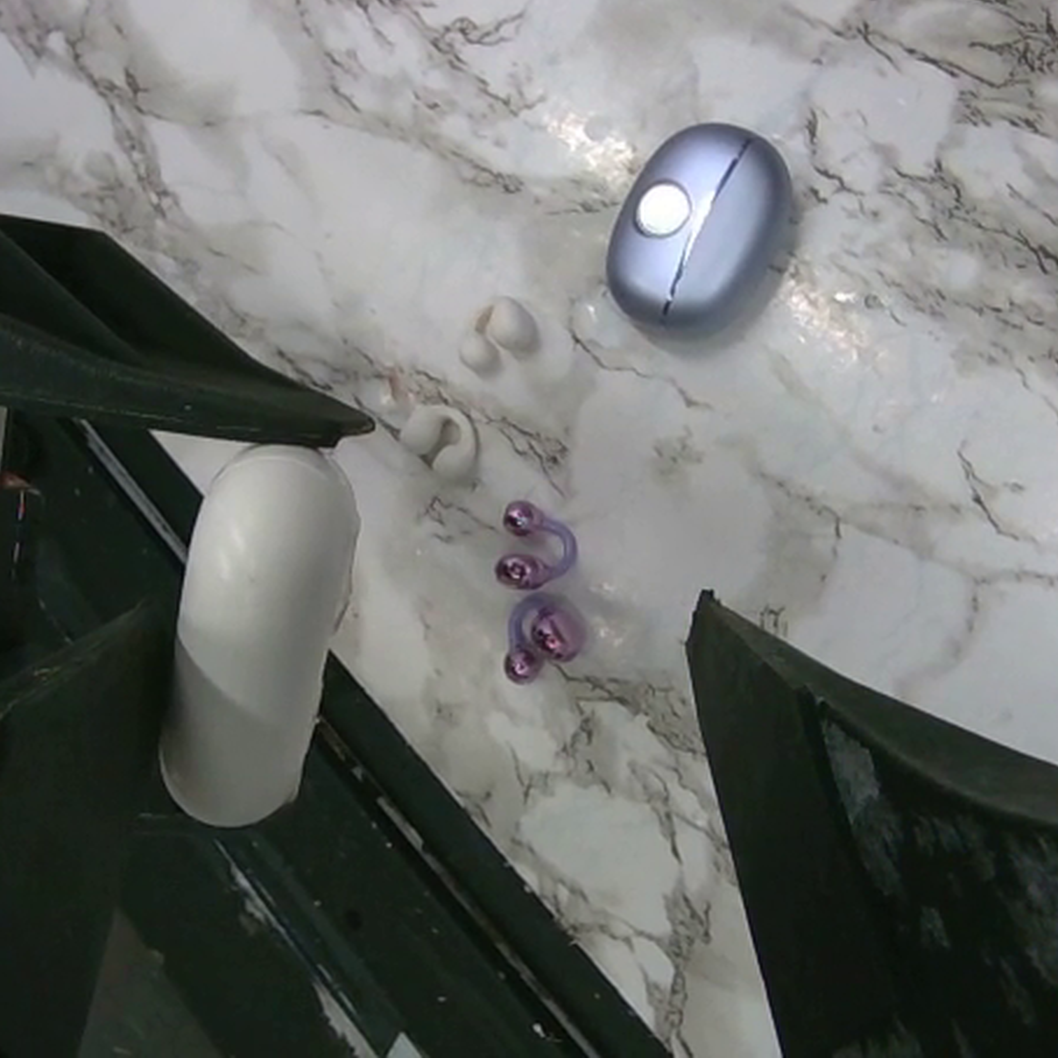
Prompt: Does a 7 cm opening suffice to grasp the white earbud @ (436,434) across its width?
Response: yes

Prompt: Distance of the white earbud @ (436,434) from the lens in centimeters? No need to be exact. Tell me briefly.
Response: The camera is 33 cm from the white earbud @ (436,434).

